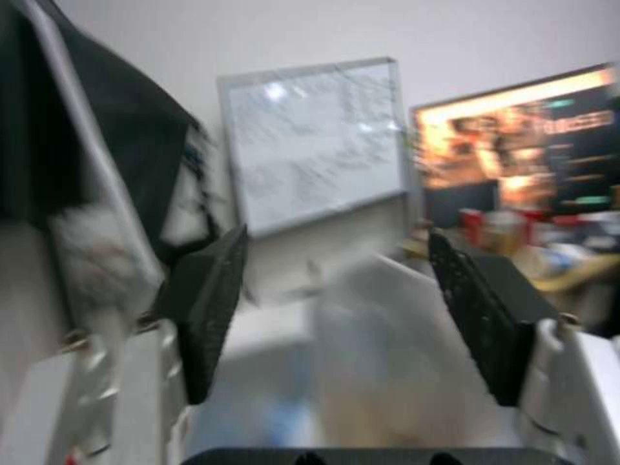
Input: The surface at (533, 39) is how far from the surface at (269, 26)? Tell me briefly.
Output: 2.62 m or so.
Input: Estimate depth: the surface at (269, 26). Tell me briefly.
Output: 2.38 m.
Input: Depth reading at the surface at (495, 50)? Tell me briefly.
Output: Estimated at 2.95 m.
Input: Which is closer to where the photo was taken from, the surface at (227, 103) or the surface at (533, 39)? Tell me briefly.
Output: The surface at (227, 103) is in front.
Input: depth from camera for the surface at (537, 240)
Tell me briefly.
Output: Looks like 1.06 m.
